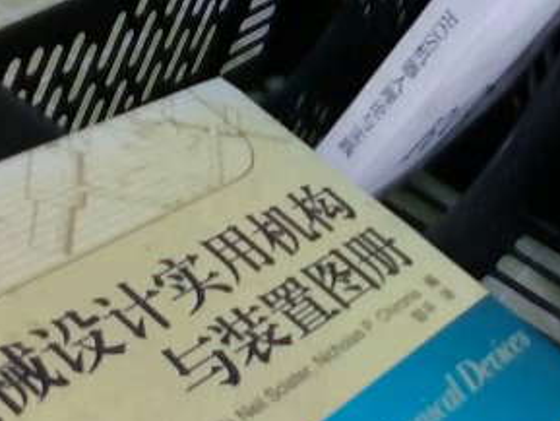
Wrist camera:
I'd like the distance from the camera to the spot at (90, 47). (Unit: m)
Close to 0.489m.

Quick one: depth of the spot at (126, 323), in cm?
Close to 30.1cm.

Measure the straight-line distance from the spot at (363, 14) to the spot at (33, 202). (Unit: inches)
Somewhere around 7.6in.

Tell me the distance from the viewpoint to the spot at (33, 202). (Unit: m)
Approximately 0.327m.

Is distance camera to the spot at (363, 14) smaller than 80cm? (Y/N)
Y

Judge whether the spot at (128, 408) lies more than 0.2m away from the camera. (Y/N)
Y

